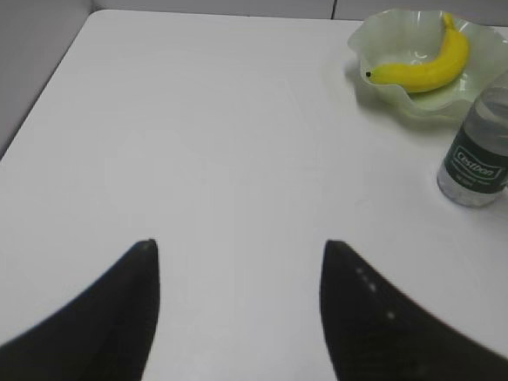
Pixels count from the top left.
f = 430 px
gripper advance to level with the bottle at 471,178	278 millimeters.
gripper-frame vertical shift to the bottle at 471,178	89 millimeters down.
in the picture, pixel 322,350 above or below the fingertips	Below.
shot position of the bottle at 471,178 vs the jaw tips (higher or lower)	Higher.
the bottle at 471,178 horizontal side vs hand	Right.
